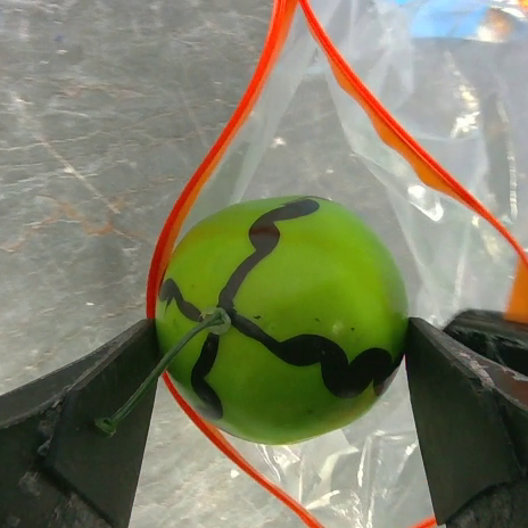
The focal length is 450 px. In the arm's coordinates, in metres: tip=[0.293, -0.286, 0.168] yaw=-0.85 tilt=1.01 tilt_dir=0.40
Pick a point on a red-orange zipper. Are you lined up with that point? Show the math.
Red-orange zipper: pixel (195, 182)
Where the gripper would land if lowered vertically: (282, 329)
Gap right in the picture ≈ 0.009 m (measured in the arm's xy plane; from this camera angle, the point appears left of the landing spot)
Gap up in the picture ≈ 0.085 m
Picture right, in the arm's axes = (cos(yaw), sin(yaw)) = (cos(-0.85), sin(-0.85)) = (0.660, -0.751)
Picture up, in the arm's axes = (-sin(yaw), cos(yaw)) = (0.751, 0.660)
Move = gap right × picture right + gap up × picture up = 0.009 × (0.660, -0.751) + 0.085 × (0.751, 0.660) = (0.070, 0.049) m
Target = tip + move = (0.293, -0.286) + (0.070, 0.049) = (0.363, -0.237) m
Distance to move = √(0.070² + 0.049²) = 0.085 m
Lined up (within 0.02 m)? 0.085 ≥ 0.02, so no
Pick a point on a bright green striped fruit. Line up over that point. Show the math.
Bright green striped fruit: pixel (280, 316)
Where the gripper would land if lowered vertically: (282, 329)
Gap right in the picture ≈ -0.017 m
Gap up in the picture ≈ 0.006 m
Picture right, in the arm's axes = (cos(yaw), sin(yaw)) = (cos(-0.85), sin(-0.85)) = (0.660, -0.751)
Picture up, in the arm's axes = (-sin(yaw), cos(yaw)) = (0.751, 0.660)
Move = gap right × picture right + gap up × picture up = -0.017 × (0.660, -0.751) + 0.006 × (0.751, 0.660) = (-0.007, 0.017) m
Target = tip + move = (0.293, -0.286) + (-0.007, 0.017) = (0.286, -0.269) m
Distance to move = √((-0.007)² + 0.017²) = 0.018 m
Already lined up (within 0.02 m)? 0.018 < 0.02, so yes
